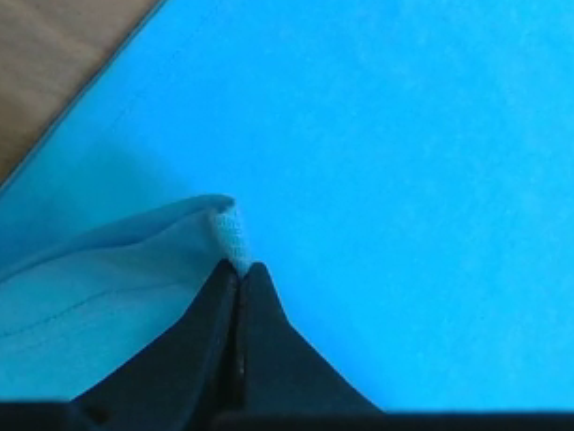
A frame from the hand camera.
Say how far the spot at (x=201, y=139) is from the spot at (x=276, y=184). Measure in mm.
around 30 mm
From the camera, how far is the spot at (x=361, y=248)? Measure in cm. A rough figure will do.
around 25 cm
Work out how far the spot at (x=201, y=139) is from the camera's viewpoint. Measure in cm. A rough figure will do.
around 22 cm
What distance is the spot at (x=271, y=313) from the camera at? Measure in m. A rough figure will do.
around 0.11 m
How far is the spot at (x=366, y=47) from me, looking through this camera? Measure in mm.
around 236 mm
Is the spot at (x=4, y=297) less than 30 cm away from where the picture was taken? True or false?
true
